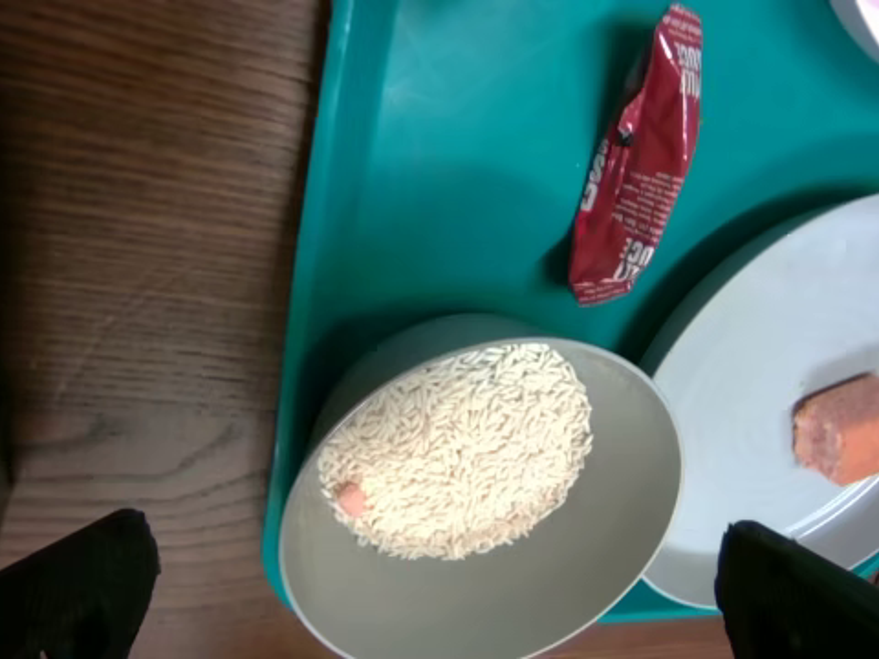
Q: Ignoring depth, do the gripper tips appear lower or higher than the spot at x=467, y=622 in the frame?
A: Higher.
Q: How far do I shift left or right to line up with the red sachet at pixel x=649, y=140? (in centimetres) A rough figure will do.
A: Right 6 centimetres.
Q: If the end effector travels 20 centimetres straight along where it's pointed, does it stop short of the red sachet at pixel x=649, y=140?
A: Nope.
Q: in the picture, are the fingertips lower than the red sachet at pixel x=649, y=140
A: Yep.
